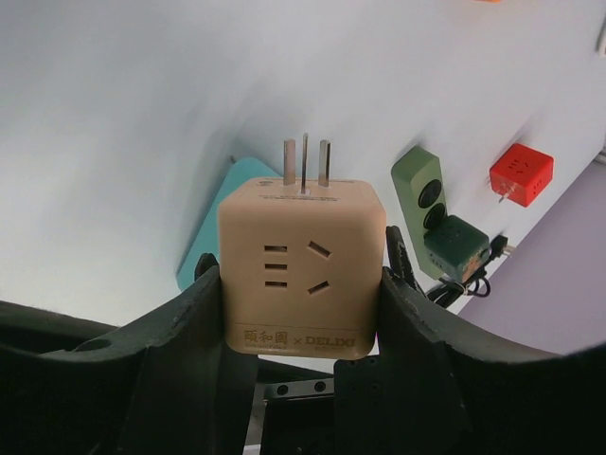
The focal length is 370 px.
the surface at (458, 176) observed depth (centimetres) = 50.5
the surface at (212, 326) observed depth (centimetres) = 10.8
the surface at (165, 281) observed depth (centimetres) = 31.4
